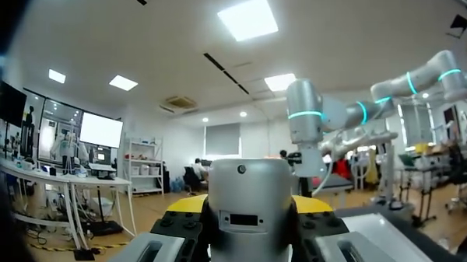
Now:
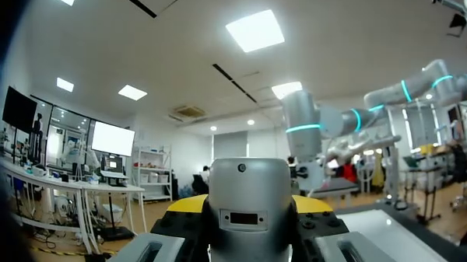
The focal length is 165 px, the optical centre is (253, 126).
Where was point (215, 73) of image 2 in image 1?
[207, 63]
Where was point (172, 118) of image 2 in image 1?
[163, 109]
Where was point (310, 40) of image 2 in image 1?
[306, 30]
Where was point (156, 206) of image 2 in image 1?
[147, 199]
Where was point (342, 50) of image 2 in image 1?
[338, 42]
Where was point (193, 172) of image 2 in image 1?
[185, 165]
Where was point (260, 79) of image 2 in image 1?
[252, 70]
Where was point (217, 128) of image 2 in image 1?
[209, 120]
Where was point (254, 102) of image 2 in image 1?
[246, 93]
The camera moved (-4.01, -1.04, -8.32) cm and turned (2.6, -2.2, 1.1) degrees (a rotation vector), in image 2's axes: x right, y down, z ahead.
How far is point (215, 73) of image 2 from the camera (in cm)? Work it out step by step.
In image 1: (207, 63)
Lens distortion: too large to triangulate
Estimated depth ≈ 277.4 cm
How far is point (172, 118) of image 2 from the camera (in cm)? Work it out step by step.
In image 1: (163, 109)
Lens distortion: too large to triangulate
Estimated depth ≈ 466.5 cm
